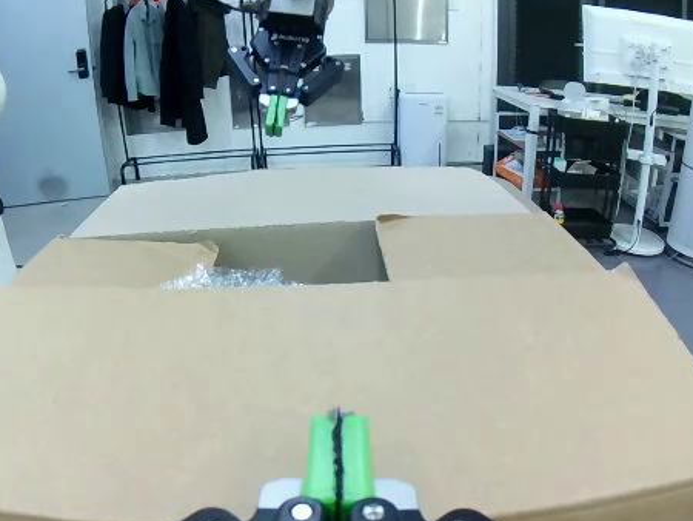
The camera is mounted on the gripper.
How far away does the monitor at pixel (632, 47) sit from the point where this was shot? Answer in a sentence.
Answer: From where the picture was taken, the monitor at pixel (632, 47) is about 2386 mm away.
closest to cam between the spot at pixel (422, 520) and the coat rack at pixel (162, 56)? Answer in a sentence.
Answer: Checking the spot at pixel (422, 520) against the coat rack at pixel (162, 56), the one with less depth is the spot at pixel (422, 520).
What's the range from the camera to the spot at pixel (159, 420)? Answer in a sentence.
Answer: The camera is separated from the spot at pixel (159, 420) by 173 mm.
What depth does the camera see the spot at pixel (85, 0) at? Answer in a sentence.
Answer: The z-distance from the camera to the spot at pixel (85, 0) is 3046 mm.
